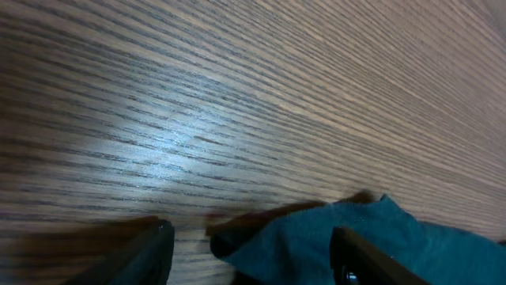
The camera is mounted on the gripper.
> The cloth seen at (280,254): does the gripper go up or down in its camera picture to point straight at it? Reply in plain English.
To point straight at the cloth seen at (280,254), the robot's hand shifts in its camera picture down.
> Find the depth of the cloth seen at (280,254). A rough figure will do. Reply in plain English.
The cloth seen at (280,254) has a depth from the camera of 5in.
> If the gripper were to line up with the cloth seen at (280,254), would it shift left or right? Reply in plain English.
Relative to the end effector, the cloth seen at (280,254) falls on the right.
